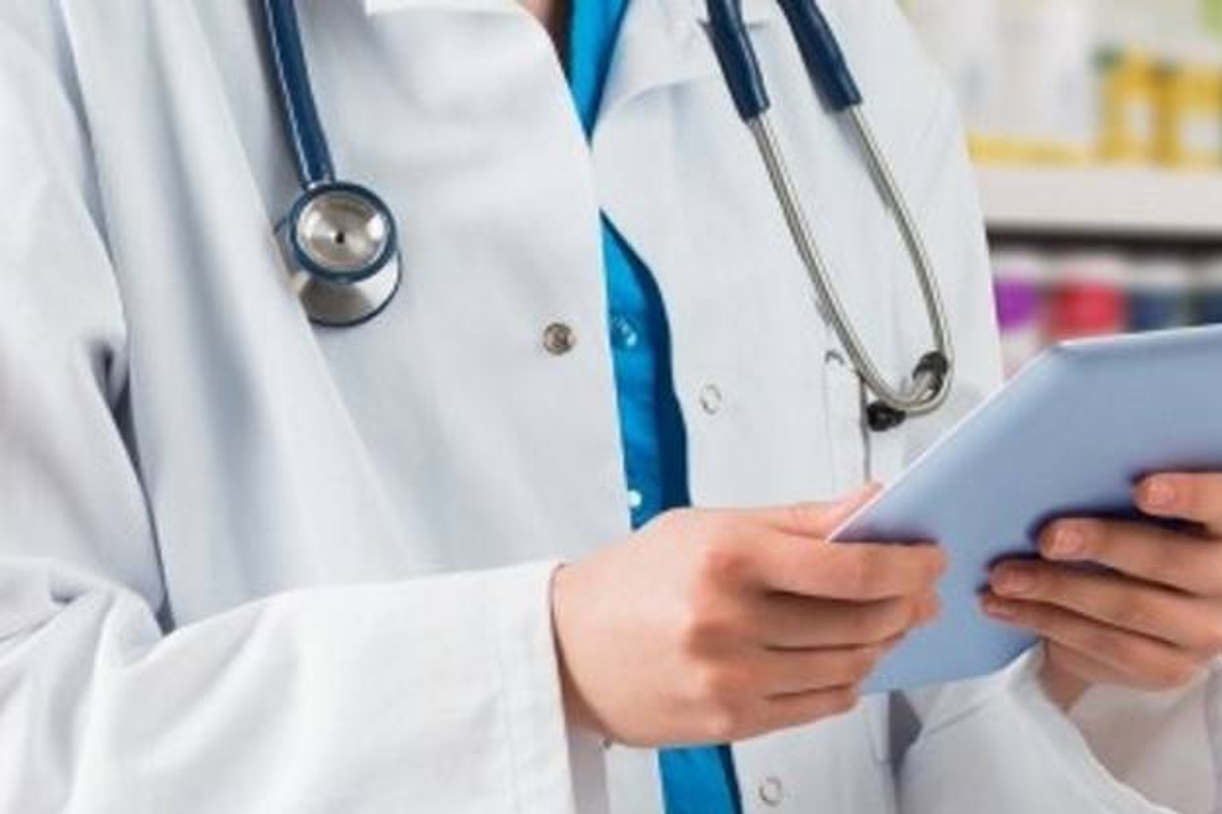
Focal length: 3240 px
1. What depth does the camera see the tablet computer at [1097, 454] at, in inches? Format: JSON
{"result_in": 40.1}
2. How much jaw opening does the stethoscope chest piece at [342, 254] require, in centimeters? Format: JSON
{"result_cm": 4.7}
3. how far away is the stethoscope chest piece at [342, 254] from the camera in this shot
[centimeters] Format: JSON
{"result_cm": 106.4}
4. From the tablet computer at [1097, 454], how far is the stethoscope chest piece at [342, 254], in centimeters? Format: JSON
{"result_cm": 25.8}
